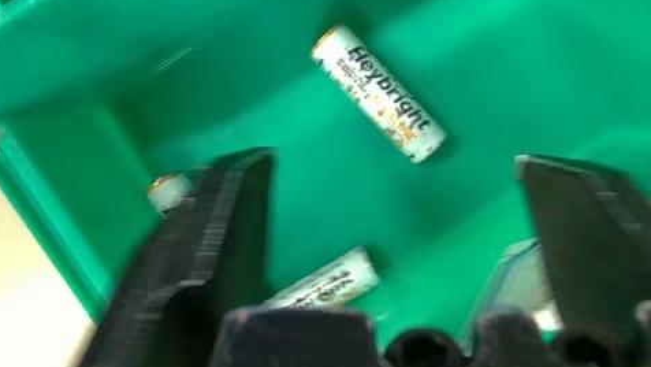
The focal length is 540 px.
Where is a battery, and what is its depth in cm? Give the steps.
Pixel: (341, 54)
Endpoints: (323, 36), (432, 151)
Apparent size = √((432 - 323)² + (151 - 36)²) = 158 px
Real size ≈ 5.1 cm
Distance = focal length × real size / apparent size = 540 × 5.1 / 158 = 17.4 cm
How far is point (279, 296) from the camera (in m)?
0.19
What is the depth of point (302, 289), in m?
0.18
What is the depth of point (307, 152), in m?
0.19
